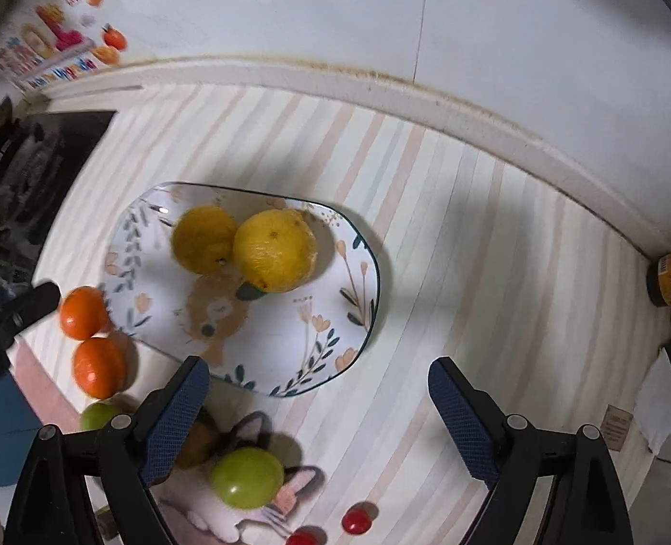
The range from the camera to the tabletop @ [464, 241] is 25.5 centimetres.
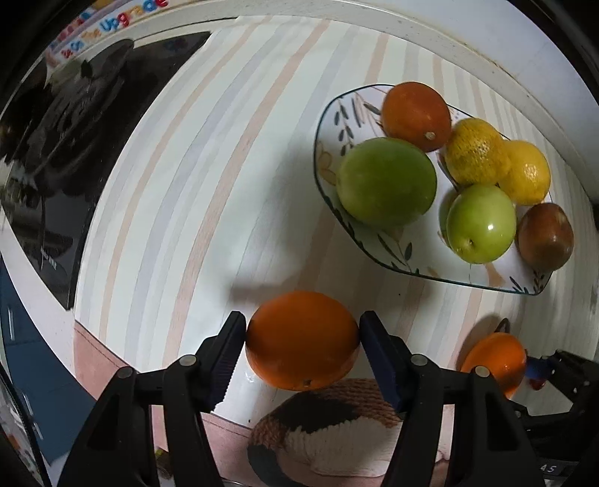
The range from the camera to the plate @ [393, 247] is 14.1 centimetres.
